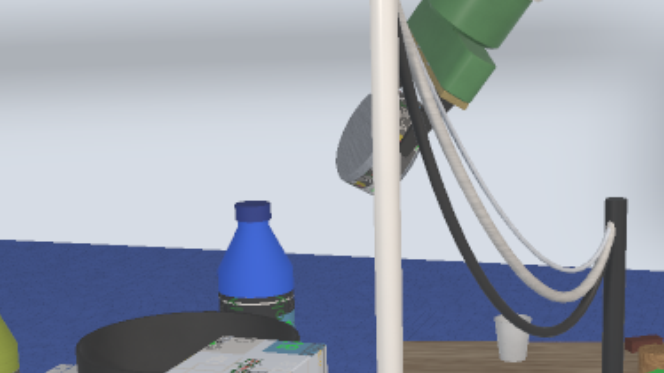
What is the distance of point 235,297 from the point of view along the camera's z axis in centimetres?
108.6

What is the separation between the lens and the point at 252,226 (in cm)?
109.1

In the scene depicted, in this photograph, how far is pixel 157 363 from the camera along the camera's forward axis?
1.087m

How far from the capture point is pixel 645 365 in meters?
2.317
